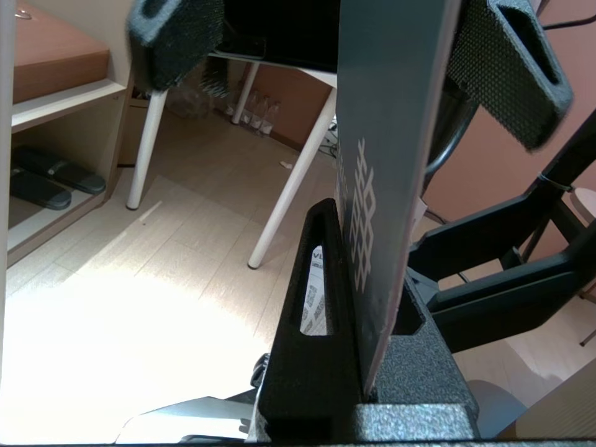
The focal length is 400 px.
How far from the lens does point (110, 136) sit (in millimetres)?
1228

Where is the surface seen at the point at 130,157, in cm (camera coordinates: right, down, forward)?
(-63.7, -25.0, 153.8)

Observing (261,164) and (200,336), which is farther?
(261,164)

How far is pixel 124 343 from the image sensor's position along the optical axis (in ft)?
3.342

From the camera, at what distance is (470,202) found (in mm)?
2242

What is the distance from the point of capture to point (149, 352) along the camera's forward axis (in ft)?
3.381

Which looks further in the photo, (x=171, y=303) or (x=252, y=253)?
(x=252, y=253)

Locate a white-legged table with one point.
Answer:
(289, 185)

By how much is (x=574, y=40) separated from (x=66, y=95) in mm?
1996

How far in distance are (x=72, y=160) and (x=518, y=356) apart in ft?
6.074

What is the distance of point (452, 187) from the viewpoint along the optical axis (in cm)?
222.4

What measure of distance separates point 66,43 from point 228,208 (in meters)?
0.805

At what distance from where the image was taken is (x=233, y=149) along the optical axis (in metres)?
2.014

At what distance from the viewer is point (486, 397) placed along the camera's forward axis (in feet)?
4.449

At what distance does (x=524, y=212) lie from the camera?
31.3 centimetres

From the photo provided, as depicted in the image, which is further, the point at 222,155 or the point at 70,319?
the point at 222,155

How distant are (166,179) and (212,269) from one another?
471mm

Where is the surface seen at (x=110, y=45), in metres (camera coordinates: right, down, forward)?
(-0.504, -0.477, 1.089)
